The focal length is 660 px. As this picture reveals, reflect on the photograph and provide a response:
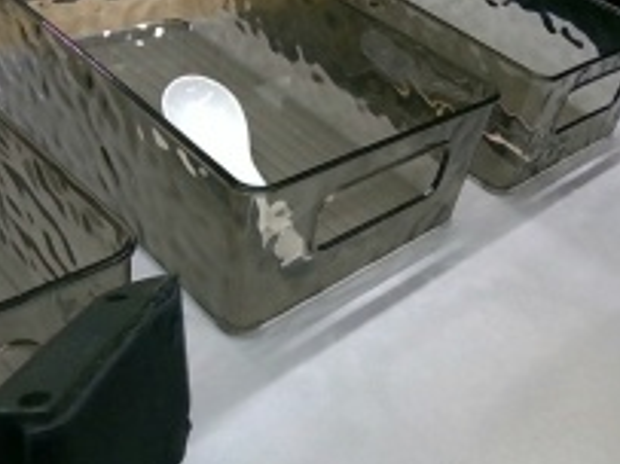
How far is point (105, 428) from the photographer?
0.07 m

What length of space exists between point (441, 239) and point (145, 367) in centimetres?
27.1

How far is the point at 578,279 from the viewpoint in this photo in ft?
1.09

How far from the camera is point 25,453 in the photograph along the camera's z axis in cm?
6.6

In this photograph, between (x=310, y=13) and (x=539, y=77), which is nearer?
(x=539, y=77)

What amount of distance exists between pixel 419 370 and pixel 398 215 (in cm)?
7.4

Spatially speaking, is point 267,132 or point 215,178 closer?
point 215,178

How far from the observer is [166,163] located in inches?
10.02

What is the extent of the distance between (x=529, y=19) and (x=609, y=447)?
1.124ft

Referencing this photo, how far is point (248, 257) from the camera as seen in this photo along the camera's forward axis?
24.4 cm

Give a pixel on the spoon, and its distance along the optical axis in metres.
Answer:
(215, 126), 0.358 metres

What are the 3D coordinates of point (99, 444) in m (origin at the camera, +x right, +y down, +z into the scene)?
(-0.023, 0.023, 0.073)

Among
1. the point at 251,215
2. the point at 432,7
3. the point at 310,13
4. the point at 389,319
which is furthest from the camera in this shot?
the point at 432,7

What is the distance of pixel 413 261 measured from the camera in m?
0.33

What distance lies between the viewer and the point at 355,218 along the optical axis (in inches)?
13.45

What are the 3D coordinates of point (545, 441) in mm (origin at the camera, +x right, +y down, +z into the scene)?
(94, 83, 252)

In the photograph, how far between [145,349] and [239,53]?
38.7cm

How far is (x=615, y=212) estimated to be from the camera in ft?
1.27
